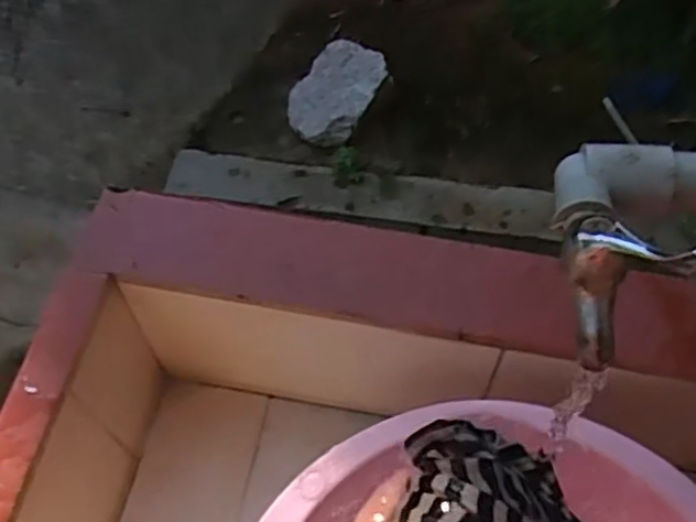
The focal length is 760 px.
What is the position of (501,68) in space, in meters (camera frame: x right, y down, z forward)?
(0.344, -0.430, 1.679)

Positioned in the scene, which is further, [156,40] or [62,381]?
[156,40]

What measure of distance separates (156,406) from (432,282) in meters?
0.29

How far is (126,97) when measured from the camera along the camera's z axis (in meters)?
1.69

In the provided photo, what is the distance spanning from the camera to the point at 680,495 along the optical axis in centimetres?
49.5

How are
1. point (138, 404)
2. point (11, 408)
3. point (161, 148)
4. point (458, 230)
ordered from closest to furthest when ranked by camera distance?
1. point (11, 408)
2. point (138, 404)
3. point (458, 230)
4. point (161, 148)

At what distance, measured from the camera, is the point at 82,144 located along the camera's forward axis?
1679 mm

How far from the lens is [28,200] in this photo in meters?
1.68

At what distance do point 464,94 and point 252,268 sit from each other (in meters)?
1.20

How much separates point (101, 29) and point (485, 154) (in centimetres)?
91.5

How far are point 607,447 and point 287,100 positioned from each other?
3.977 feet

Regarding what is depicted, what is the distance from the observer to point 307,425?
697 mm

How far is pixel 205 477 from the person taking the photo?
2.191 ft

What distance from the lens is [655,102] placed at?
1.67m

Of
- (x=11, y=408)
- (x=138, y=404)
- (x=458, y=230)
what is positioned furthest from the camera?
(x=458, y=230)

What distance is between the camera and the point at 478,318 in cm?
54.4

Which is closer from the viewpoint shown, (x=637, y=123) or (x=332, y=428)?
(x=332, y=428)

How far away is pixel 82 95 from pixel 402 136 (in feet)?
2.39

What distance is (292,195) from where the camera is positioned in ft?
5.01

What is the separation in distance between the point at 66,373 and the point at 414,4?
143.3 centimetres

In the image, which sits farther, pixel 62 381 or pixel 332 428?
pixel 332 428

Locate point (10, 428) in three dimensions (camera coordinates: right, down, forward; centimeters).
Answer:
(-22.2, 11.1, 50.4)

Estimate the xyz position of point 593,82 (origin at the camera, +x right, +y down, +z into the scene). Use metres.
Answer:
(0.545, -0.398, 1.663)
